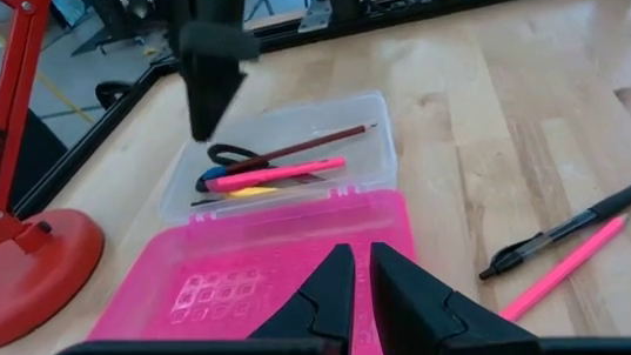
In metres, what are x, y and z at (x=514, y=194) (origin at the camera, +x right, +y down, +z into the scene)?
(0.151, 0.013, 0.286)

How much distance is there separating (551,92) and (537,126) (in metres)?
0.055

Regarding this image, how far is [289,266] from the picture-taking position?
29.7 centimetres

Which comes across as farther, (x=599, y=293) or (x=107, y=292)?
(x=107, y=292)

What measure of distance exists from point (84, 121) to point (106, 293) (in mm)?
3103

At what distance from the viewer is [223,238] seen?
33.0 centimetres

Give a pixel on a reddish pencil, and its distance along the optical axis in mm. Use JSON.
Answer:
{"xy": [310, 145], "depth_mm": 397}

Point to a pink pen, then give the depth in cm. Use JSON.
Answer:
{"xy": [275, 176], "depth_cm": 36.9}

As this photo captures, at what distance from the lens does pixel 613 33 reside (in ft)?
1.318

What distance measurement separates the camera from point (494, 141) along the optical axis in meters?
0.334

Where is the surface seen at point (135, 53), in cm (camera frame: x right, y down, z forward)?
(-173.3, -119.5, 371.9)

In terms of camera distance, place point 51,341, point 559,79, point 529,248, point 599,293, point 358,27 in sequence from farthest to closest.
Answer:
point 358,27 > point 559,79 > point 51,341 > point 529,248 > point 599,293

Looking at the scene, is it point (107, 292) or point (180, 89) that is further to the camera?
point (180, 89)

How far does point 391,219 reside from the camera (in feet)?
0.974

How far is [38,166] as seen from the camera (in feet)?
7.388

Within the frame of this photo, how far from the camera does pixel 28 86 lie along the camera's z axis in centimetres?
33.9

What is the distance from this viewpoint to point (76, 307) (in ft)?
1.104

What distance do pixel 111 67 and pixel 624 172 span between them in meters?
4.130

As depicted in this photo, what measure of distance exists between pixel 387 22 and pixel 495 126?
29.7 cm
